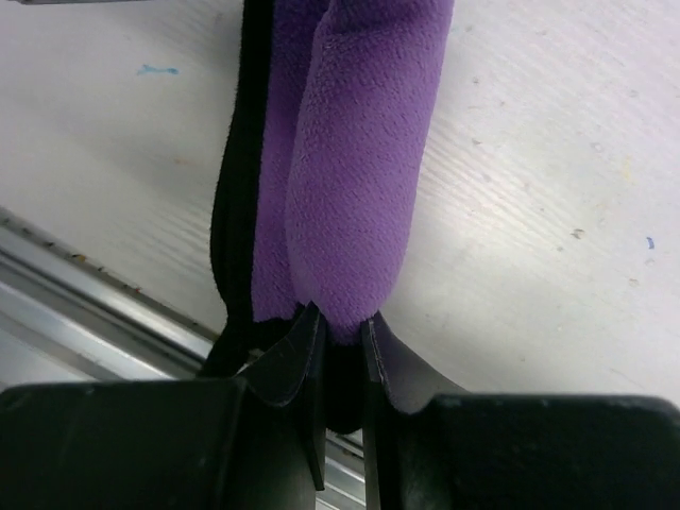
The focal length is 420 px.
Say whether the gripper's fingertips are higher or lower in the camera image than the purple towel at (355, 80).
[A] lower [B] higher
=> [A]
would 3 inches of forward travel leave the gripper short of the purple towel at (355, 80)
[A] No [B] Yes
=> [A]
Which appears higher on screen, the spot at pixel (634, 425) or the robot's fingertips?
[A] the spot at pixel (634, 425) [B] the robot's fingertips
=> [B]
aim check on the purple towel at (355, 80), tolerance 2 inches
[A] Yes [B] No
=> [B]
